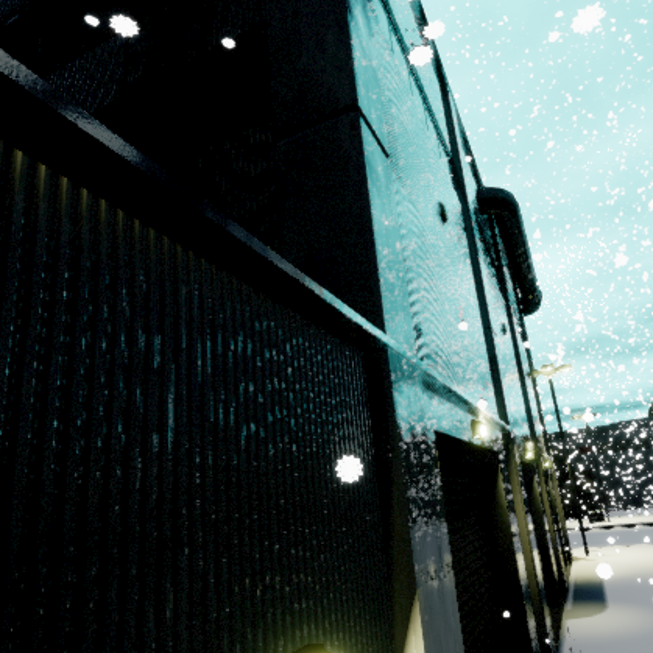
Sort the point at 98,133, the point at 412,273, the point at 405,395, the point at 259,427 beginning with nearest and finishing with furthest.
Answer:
the point at 98,133, the point at 259,427, the point at 405,395, the point at 412,273

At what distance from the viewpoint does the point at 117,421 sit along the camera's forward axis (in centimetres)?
188

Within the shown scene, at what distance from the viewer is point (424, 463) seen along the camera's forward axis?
14.7 feet

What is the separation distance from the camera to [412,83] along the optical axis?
10.9m

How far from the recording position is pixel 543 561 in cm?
1574

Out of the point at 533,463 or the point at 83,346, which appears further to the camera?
the point at 533,463

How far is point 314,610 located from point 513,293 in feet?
88.2

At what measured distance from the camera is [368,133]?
5286 mm

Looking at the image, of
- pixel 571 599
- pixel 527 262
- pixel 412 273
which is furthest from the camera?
pixel 527 262

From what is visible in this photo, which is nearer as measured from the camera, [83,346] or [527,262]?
[83,346]

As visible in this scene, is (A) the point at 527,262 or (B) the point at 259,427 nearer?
(B) the point at 259,427

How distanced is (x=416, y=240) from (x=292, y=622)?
5.74 meters

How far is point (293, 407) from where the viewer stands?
3.04 metres

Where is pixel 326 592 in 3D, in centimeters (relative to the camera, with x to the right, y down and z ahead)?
(1, 159, 286)

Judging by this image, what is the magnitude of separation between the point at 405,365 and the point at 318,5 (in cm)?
414

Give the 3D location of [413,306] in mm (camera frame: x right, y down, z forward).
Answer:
(1124, -236, 6281)

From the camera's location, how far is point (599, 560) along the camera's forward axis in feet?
73.2

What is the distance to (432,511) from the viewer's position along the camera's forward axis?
437cm

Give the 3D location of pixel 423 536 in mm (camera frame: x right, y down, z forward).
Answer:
(810, 1755, 3986)

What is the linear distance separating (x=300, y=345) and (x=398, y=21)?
30.5 feet

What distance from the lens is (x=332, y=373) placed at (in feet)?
12.0

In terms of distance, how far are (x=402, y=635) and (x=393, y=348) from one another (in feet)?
7.27

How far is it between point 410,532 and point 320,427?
125 centimetres
